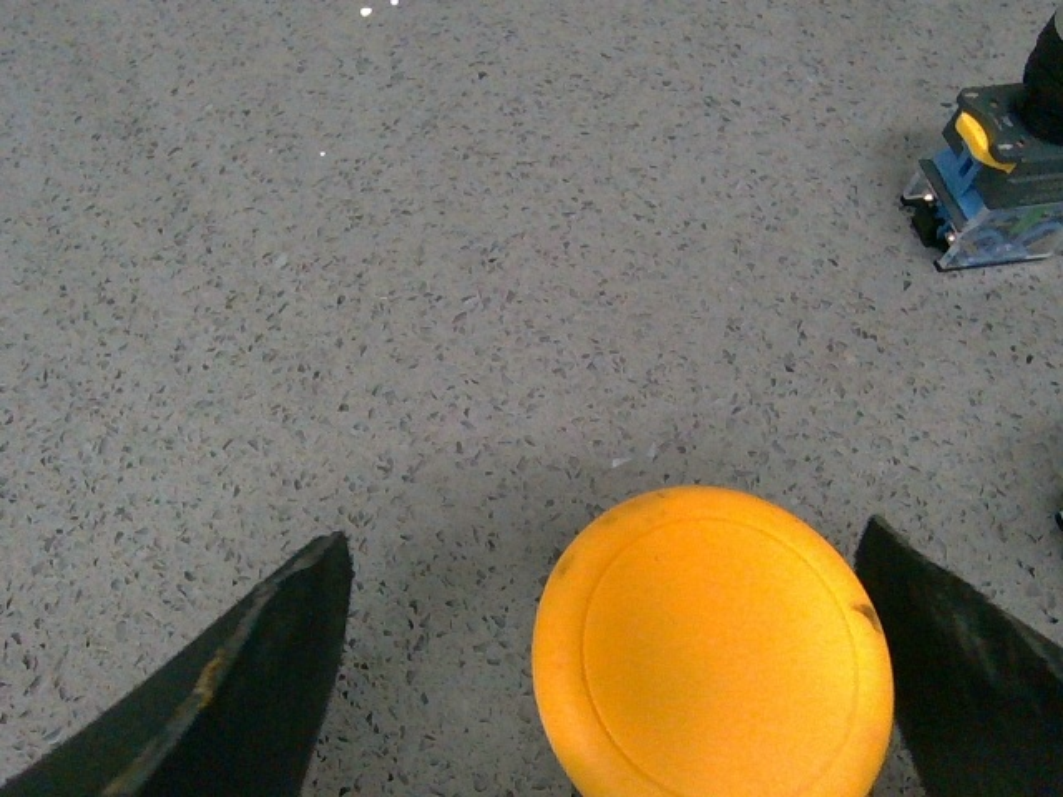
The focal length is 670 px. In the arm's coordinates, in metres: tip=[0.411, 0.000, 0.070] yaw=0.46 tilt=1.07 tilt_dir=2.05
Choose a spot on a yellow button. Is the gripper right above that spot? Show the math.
Yellow button: at (716, 640)
Spot straight below the gripper: (588, 547)
Gap right in the image ~ 0.012 m
Gap up in the image ~ -0.018 m
Image right, in the arm's axes = (cos(yaw), sin(yaw)) = (cos(0.46), sin(0.46)) = (0.896, 0.444)
Image up, in the arm's axes = (-sin(yaw), cos(yaw)) = (-0.444, 0.896)
Move = gap right * image right + gap up * image up = 0.012 * (0.896, 0.444) + (-0.018) * (-0.444, 0.896) = (0.019, -0.011) m
Target = tip + move = (0.411, 0.000) + (0.019, -0.011) = (0.430, -0.011) m
Length of the move = sqrt(0.019**2 + (-0.011)**2) = 0.022 m
Lined up (within 0.02 m)? 0.022 >= 0.02, so no
